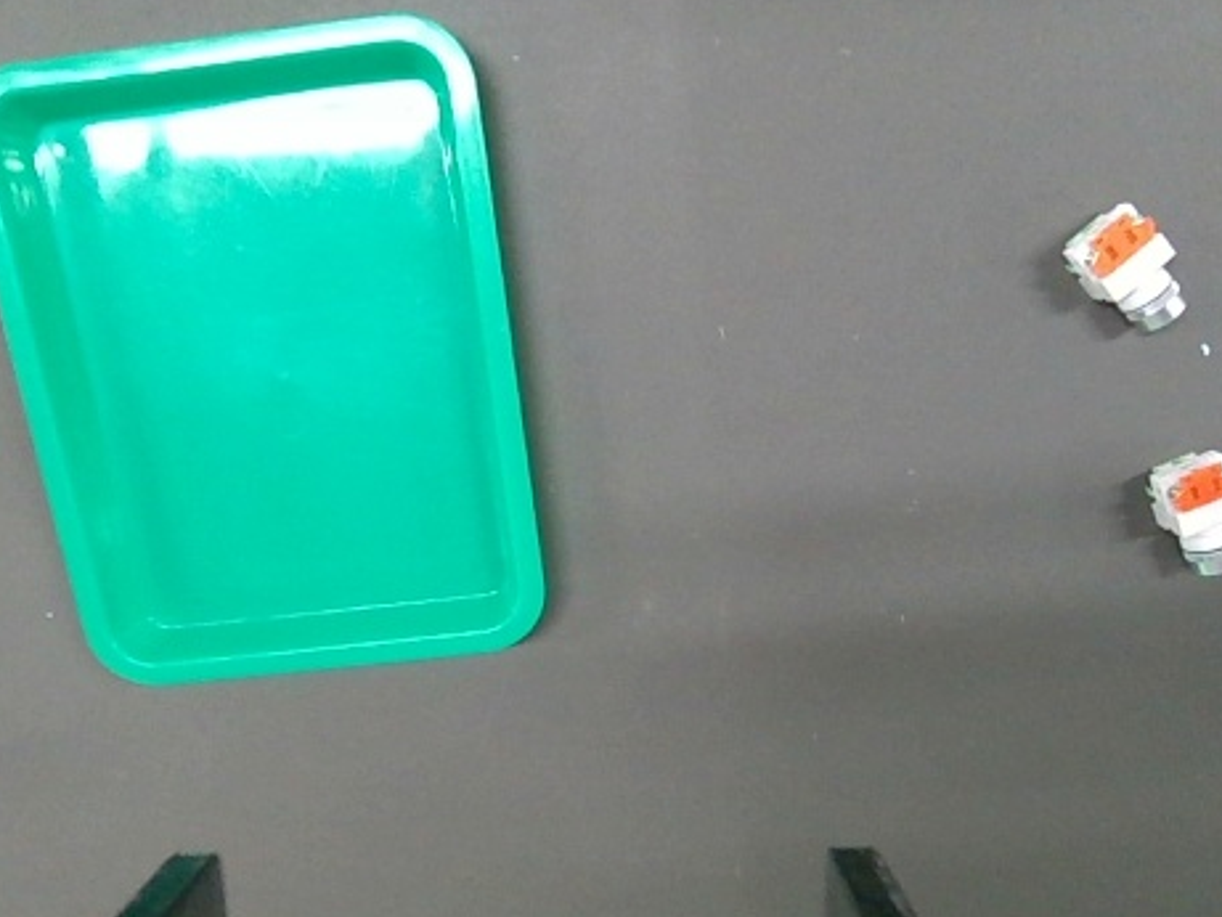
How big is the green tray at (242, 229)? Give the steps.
True size: about 33.2 cm
Edge pixels: (209, 41), (292, 669)
Size in the image = sqrt((292 - 209)^2 + (669 - 41)^2) = 633 px
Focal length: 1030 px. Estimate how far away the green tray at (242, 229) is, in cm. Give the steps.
Depth = focal length * true size / size in the image = 1030 * 33.2 / 633 = 54.0 cm
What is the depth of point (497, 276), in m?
0.52
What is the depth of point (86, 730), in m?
0.63
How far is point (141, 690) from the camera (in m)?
0.62
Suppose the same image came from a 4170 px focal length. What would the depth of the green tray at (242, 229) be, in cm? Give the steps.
Depth = focal length * true size / size in the image = 4170 * 33.2 / 633 = 218.7 cm
